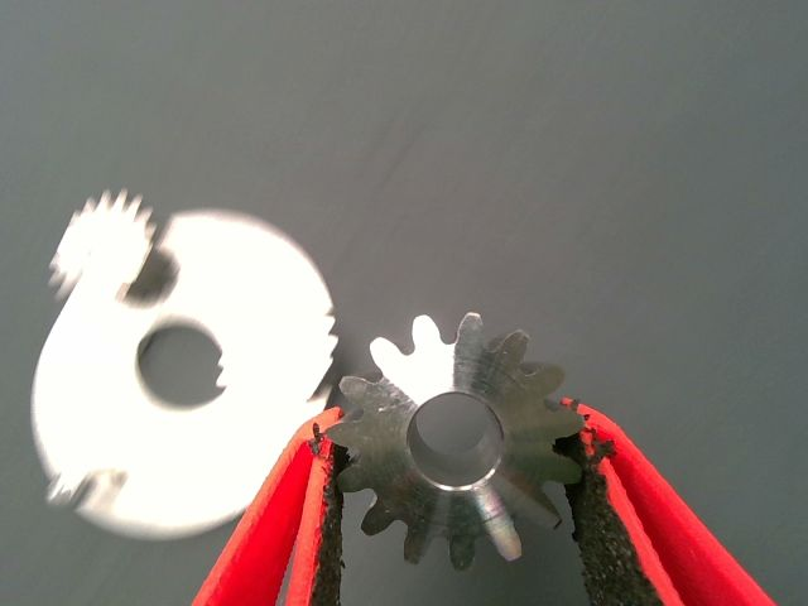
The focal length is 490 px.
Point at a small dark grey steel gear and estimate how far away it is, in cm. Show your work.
Position in the image: (456, 505)
Opposite edges: (354, 458), (578, 417)
Size in pixels = √((578 - 354)² + (458 - 417)²) = 228 px
Physical size ≈ 3.8 cm
Distance = focal length × physical size / size in pixels = 490 × 3.8 / 228 = 8.2 cm
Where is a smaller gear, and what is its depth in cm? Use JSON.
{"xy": [107, 236], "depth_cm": 22.4}
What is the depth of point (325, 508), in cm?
7.2
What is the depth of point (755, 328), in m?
0.217
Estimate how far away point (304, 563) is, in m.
0.063
